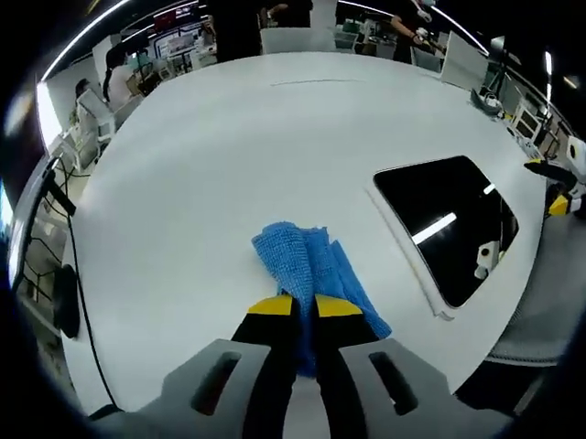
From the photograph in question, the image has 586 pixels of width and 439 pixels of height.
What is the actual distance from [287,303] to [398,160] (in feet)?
0.696

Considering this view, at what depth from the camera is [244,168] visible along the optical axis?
0.208 metres

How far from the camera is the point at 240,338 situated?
7.1 cm

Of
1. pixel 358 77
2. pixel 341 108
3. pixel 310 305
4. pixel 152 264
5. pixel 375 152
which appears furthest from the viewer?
pixel 358 77

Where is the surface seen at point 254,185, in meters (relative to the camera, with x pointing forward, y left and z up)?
(0.192, 0.048, 0.031)

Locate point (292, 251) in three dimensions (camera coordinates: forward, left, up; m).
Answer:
(0.130, 0.006, -0.024)

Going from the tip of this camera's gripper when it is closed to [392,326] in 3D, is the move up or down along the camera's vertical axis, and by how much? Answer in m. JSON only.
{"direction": "down", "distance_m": 0.030}

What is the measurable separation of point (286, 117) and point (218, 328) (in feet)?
0.948

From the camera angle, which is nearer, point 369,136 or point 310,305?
point 310,305

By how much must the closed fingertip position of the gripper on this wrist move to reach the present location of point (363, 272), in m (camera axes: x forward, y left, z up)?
(0.015, -0.050, 0.007)

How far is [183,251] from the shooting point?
0.150m

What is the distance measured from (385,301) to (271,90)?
43.8 centimetres

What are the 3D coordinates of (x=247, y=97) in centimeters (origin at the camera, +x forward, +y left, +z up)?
(34.3, 11.2, 25.0)

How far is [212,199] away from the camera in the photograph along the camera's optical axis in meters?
0.183

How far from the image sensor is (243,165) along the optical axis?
0.210 meters

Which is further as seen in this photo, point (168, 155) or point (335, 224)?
point (168, 155)

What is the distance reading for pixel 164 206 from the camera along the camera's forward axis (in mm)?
180

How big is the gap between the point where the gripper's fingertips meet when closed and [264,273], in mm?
31

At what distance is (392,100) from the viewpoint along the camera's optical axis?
35.2 cm

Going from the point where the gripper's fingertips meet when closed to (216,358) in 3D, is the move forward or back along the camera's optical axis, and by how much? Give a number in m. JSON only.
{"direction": "back", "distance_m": 0.071}

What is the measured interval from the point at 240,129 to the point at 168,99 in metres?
0.480

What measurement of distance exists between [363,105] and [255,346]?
0.387 metres

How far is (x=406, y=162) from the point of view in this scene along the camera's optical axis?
21.5 centimetres

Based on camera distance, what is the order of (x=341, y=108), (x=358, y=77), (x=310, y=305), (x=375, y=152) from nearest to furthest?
(x=310, y=305), (x=375, y=152), (x=341, y=108), (x=358, y=77)

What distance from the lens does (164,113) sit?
35.9 centimetres

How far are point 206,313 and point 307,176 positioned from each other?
0.159m

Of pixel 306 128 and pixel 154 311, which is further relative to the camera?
pixel 306 128
